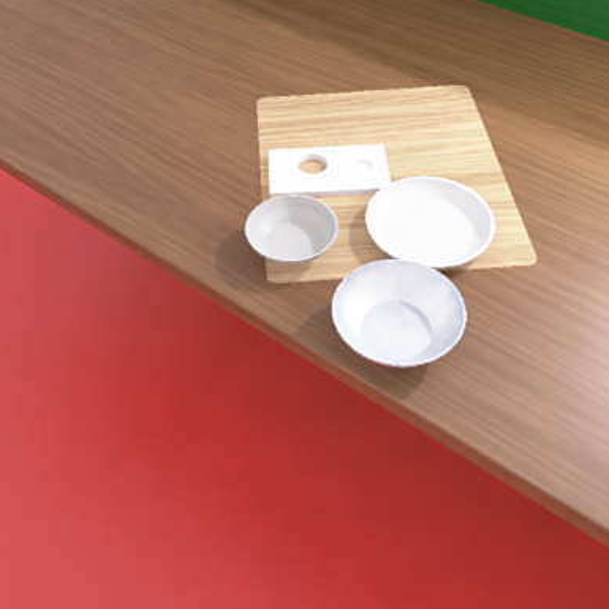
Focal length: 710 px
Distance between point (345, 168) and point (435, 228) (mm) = 163 millimeters
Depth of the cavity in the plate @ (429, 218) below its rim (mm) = 21 millimeters
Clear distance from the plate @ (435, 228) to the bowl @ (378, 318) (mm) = 26 millimeters
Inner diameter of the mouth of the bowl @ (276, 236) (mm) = 114 millimeters
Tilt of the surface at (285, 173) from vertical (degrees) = 90 deg
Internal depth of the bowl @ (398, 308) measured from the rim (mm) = 38 millimeters
